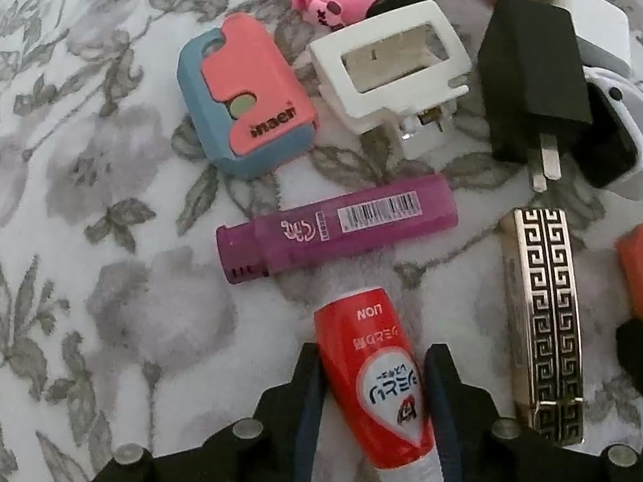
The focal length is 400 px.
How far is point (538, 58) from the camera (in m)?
0.111
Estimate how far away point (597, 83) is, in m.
0.118
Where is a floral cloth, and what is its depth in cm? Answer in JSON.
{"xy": [49, 304], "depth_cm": 13.1}
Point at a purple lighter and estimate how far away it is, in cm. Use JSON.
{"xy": [374, 217], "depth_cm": 12.8}
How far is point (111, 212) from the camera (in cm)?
14.0
